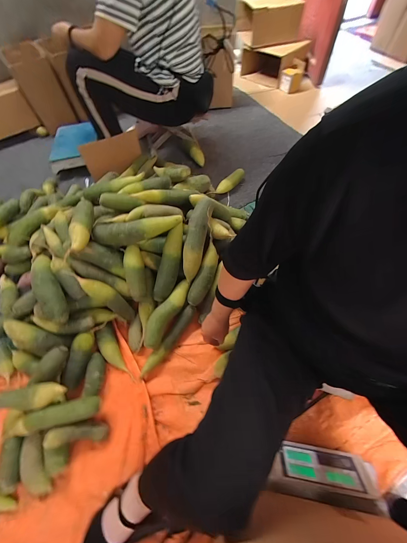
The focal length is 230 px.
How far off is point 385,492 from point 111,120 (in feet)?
5.370

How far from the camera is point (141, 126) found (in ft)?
4.430

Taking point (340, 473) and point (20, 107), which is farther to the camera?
point (20, 107)

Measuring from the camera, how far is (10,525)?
56.8 centimetres

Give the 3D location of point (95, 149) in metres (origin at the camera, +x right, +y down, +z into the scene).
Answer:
(-0.500, -0.563, 1.072)

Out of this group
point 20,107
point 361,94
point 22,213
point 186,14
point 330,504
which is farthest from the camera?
point 20,107

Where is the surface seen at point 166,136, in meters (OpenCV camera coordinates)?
(-0.201, -0.729, 1.253)

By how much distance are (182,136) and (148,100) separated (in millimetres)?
316

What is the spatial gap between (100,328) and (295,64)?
1951mm

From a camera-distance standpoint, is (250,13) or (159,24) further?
(250,13)

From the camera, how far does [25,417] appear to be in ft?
2.006

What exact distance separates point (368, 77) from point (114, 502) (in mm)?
2702

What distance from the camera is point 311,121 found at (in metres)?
1.501

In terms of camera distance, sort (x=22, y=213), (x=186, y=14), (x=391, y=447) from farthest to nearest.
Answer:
(x=22, y=213)
(x=186, y=14)
(x=391, y=447)

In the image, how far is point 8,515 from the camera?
0.577 metres

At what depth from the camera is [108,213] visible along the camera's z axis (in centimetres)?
85.4

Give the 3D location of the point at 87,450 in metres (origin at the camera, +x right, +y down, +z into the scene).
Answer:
(-0.314, 0.488, 0.636)

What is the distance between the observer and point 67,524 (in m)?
0.567

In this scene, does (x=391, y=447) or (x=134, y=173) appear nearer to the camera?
(x=391, y=447)

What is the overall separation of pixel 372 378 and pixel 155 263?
0.638 meters

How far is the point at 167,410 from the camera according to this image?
0.677 meters

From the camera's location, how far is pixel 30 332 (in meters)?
0.709

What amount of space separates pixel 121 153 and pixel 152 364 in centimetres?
99.0
